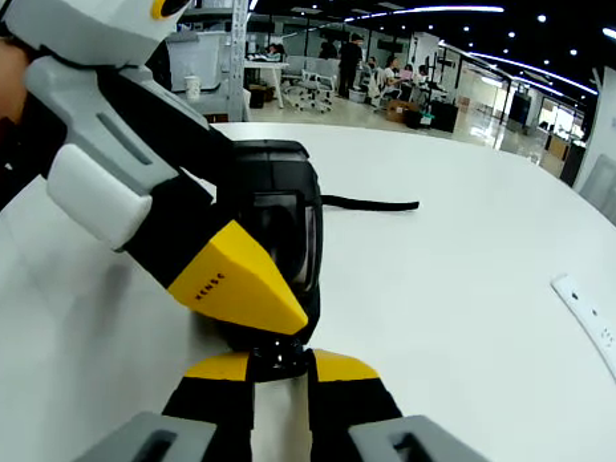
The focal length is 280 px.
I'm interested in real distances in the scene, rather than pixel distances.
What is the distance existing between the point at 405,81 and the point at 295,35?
2.532 m

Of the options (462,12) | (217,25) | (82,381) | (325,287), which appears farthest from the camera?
(462,12)

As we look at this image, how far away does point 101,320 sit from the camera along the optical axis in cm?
12.3

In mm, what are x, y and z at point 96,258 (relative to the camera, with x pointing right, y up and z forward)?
(-151, -21, 160)

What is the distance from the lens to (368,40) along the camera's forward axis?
4.891 metres

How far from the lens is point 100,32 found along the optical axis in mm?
55

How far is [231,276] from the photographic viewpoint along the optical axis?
0.265ft

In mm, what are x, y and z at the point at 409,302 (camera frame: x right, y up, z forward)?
(67, -46, 172)

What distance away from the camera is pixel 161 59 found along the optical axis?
0.790 m

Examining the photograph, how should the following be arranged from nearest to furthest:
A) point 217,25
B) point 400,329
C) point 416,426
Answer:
point 416,426
point 400,329
point 217,25

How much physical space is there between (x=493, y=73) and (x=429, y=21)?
1.760 metres

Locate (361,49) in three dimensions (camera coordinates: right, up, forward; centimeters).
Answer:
(120.5, 376.6, 493.7)

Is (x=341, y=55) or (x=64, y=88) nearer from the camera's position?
(x=64, y=88)

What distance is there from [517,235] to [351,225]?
0.693ft

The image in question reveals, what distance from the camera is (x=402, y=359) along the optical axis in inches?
5.35

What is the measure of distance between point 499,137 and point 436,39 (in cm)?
249.2

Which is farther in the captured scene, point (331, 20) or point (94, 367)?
point (331, 20)

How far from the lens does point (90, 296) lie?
13.4 cm

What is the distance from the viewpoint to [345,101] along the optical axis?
4940 millimetres

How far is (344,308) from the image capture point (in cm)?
16.2

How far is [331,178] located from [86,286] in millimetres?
258

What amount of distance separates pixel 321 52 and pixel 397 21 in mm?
1917

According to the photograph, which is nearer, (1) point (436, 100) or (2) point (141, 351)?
(2) point (141, 351)
